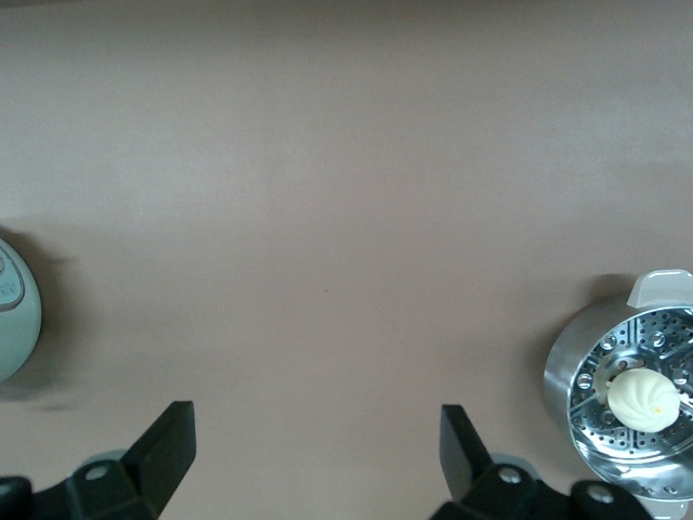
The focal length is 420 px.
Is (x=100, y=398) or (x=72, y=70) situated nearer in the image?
(x=72, y=70)

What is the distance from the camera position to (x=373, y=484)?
1.988 feet

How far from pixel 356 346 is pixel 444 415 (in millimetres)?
444

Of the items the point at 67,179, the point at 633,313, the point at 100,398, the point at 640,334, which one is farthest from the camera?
the point at 100,398

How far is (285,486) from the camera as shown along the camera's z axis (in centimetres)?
61.8

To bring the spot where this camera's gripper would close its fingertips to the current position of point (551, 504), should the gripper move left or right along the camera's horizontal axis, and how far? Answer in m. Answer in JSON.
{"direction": "right", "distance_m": 0.060}

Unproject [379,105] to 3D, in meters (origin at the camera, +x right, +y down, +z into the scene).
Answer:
(0.039, -0.201, 0.539)

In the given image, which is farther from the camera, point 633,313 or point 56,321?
point 56,321

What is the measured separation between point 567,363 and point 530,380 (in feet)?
0.264

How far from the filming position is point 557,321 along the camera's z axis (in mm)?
555

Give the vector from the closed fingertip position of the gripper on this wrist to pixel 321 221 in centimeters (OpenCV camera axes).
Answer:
(-2.7, -11.4, 40.0)

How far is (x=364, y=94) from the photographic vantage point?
21.21 inches

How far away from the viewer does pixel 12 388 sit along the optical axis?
2.083 ft

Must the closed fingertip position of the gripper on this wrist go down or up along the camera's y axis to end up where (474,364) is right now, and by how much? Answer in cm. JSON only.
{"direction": "down", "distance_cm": 8.1}

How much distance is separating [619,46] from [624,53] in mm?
11

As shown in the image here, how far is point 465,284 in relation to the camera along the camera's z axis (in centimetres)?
55.9

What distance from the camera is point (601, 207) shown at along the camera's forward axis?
532 mm

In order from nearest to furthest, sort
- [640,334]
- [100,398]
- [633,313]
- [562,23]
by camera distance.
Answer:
[633,313] → [562,23] → [640,334] → [100,398]

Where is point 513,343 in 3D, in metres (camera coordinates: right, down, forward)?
(0.222, 0.111, 0.563)

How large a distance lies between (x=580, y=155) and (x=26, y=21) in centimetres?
75.4

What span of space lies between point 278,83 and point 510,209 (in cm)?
34.3

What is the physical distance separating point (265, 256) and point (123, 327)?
240mm

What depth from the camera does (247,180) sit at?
1.853 feet

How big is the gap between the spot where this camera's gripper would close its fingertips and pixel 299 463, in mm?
509

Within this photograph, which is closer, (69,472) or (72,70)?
(72,70)

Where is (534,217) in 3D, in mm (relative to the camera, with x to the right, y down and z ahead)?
(240, -58, 541)

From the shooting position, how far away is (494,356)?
1.863 feet
